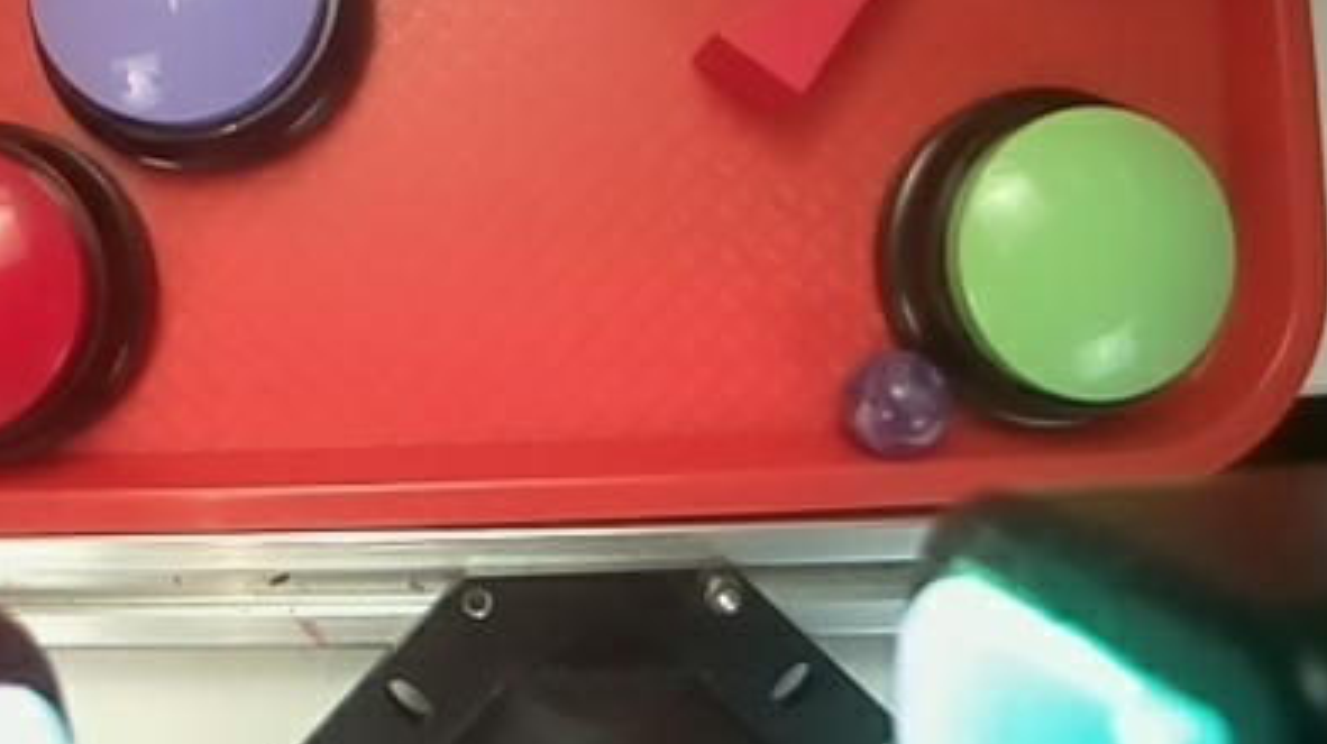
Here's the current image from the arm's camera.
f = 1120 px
Operator: Would cropping away the left half of the photo leave the green button @ (1086, 250) in it?
Robot: yes
Operator: If a cloth is pulled across the picture starting from the right edge, which gets covered first: the green button @ (1086, 250) or the small matte red wedge block @ (806, 15)?
Robot: the green button
